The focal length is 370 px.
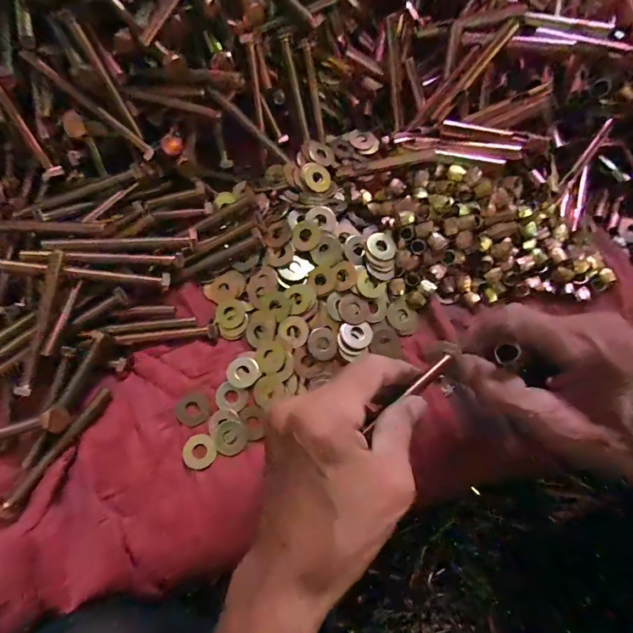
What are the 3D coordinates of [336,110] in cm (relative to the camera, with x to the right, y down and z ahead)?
(1.9, -19.1, 35.3)

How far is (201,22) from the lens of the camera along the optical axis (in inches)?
11.42

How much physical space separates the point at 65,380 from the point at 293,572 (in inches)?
8.49

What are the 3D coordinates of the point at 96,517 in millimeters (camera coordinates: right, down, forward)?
(-158, 145, 256)

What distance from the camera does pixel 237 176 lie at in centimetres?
34.4

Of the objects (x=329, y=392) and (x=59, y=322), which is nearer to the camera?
(x=329, y=392)

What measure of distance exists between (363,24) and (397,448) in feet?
1.22

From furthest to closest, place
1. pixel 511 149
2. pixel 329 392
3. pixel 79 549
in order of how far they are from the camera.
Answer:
pixel 511 149 > pixel 79 549 > pixel 329 392

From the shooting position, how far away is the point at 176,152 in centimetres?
31.5

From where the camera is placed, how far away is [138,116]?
0.30 m

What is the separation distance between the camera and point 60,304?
10.37 inches

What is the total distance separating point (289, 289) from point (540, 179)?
0.23 metres

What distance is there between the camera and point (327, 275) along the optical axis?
29.7cm

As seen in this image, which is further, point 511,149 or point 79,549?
point 511,149

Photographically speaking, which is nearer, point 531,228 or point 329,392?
point 329,392

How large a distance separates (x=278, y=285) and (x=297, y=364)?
0.07 m

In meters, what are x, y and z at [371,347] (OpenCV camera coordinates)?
(0.044, 0.025, 0.291)

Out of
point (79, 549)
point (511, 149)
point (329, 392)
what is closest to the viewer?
point (329, 392)

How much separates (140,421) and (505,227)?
32.8 cm

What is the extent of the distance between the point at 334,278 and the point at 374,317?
0.149 feet

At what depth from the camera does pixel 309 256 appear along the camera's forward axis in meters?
0.30

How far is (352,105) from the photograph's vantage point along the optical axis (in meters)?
0.35

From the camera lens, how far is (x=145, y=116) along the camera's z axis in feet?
1.00
